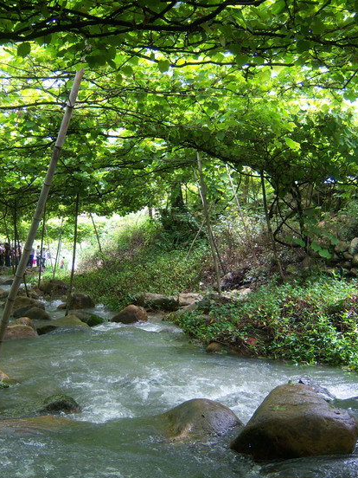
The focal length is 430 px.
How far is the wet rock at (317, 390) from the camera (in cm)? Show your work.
Endpoints: (300, 377), (334, 400)
Physical size ~ 43.6 cm
Apparent size = sqrt((334 - 300)**2 + (400 - 377)**2) = 41 px
Distance = focal length * physical size / apparent size = 430 * 43.6 / 41 = 457.3 cm
